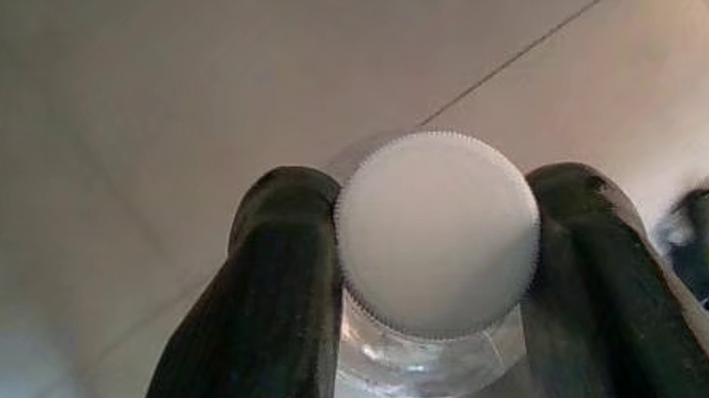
1. will need to grip the white round cap at column 435, row 214, how wide is it
approximately 2.7 centimeters
2. What's the distance to the white round cap at column 435, row 214 from the camera position?
approximately 8.6 centimeters
